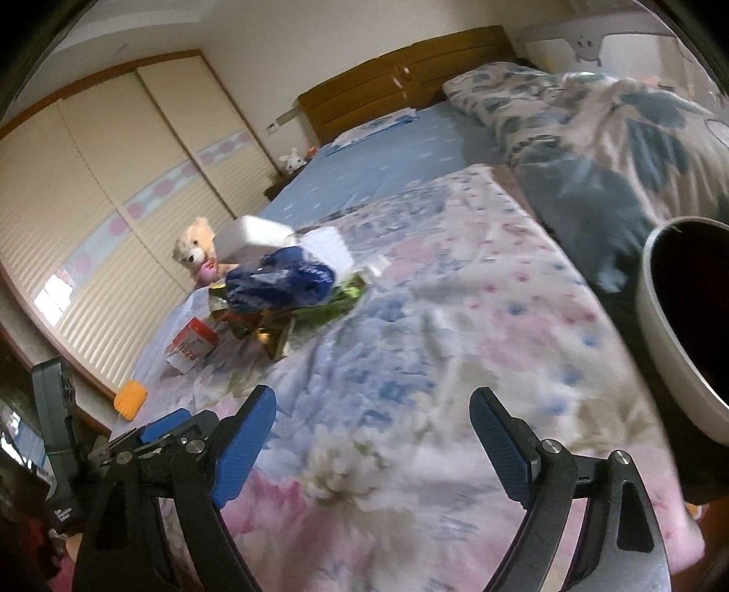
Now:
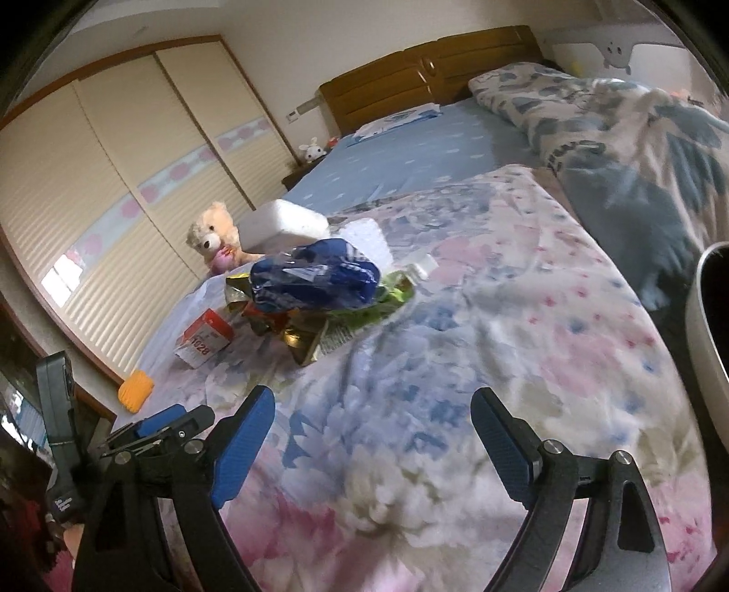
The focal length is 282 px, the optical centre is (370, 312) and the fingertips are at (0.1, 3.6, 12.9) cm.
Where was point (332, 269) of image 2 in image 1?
[292, 272]
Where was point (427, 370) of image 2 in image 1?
[378, 356]
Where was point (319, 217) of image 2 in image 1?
[284, 228]
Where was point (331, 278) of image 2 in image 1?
[290, 280]
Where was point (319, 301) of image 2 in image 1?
[282, 301]
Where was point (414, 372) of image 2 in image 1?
[367, 358]
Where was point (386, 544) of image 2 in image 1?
[339, 509]
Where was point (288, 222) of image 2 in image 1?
[254, 235]
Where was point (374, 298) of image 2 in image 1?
[329, 295]
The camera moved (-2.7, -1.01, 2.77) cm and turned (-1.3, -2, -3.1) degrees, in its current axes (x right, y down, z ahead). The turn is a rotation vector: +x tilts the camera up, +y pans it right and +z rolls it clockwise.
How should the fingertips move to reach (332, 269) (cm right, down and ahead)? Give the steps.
Same point in image 1: (292, 272)
Lens distortion: too large to triangulate
Estimated depth ≈ 18.4 cm
Right of the camera = (x − centre x) × depth ÷ focal length = (332 − 370) × 18.4 ÷ 282 = -2.5 cm
Down from the camera = (y − centre y) × depth ÷ focal length = (269 − 312) × 18.4 ÷ 282 = -2.8 cm
From the fingertips = (right, down, depth) − fingertips = (-2.5, -2.8, 18.4) − (0.1, 3.6, 12.9) = (-2.6, -6.4, 5.5) cm
Would closing now pinch that exact spot? no
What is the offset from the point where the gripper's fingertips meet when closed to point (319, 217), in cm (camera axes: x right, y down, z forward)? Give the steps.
Same point in image 1: (284, 228)
Lens distortion: too large to triangulate
Estimated depth ≈ 24.2 cm
Right of the camera ≈ -4.7 cm
Down from the camera ≈ -8.6 cm
From the fingertips = (right, down, depth) − fingertips = (-4.7, -8.6, 24.2) − (0.1, 3.6, 12.9) = (-4.8, -12.2, 11.3) cm
Would closing now pinch that exact spot? no
